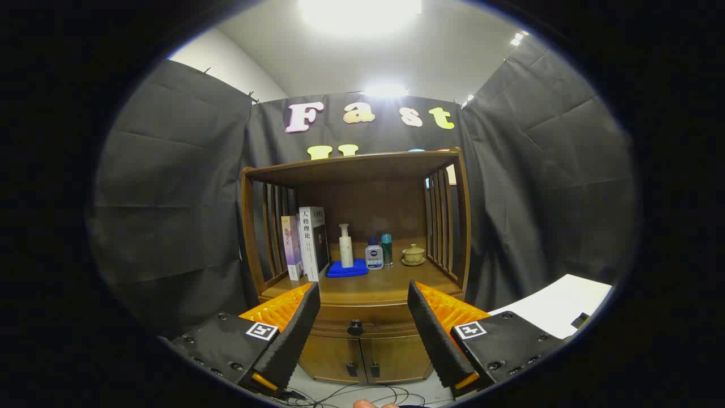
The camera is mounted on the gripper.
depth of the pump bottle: 63.0 cm
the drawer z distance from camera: 37.4 cm
